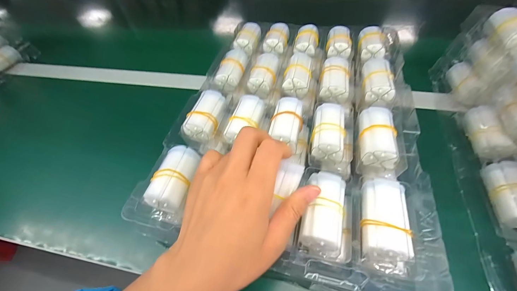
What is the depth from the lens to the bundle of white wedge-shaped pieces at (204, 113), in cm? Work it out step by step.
Edge pixels: (216, 90), (193, 141)
Actual size across the view: about 7.0 cm
Size in the image = sqrt((216 - 193)^2 + (141 - 90)^2) = 56 px
Focal length: about 230 px
Distance from the camera = focal length * actual size / size in the image = 230 * 7.0 / 56 = 28.8 cm
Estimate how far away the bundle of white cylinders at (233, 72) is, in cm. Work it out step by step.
Edge pixels: (242, 49), (221, 89)
Actual size across the view: about 7.0 cm
Size in the image = sqrt((242 - 221)^2 + (89 - 49)^2) = 45 px
Distance from the camera = focal length * actual size / size in the image = 230 * 7.0 / 45 = 35.8 cm
